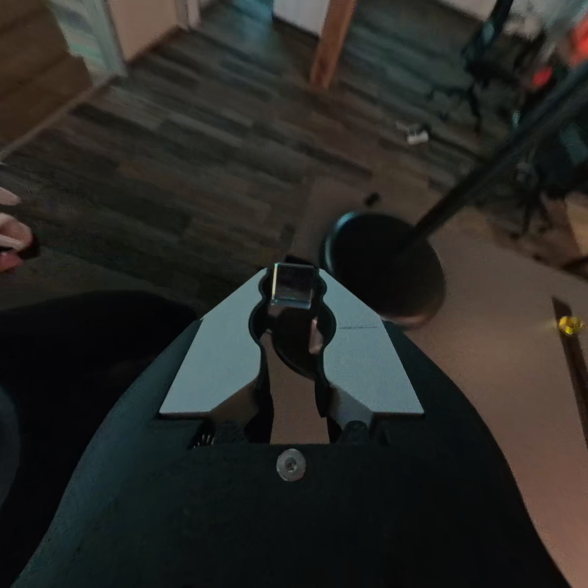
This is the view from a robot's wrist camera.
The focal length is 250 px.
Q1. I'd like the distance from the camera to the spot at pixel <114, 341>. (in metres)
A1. 0.581 metres, roughly.

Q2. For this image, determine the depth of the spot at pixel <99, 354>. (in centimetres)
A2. About 54.4 centimetres.

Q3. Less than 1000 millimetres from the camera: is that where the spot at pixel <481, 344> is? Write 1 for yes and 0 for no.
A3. 1

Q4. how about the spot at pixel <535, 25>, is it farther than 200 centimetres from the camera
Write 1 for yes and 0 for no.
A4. 1

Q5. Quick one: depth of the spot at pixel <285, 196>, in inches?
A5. I'd say 64.3 inches.

